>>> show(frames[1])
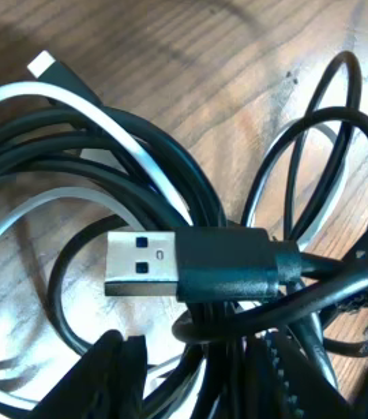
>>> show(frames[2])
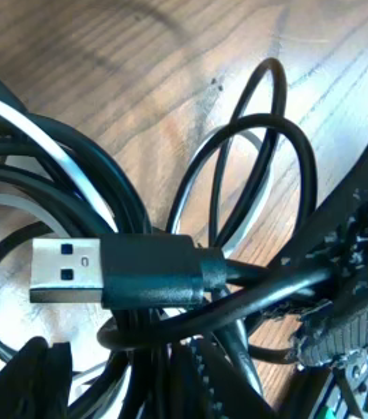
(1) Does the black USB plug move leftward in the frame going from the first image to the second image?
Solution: Yes.
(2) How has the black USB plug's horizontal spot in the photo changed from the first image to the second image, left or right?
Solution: Left.
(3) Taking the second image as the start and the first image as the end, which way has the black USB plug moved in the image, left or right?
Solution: Right.
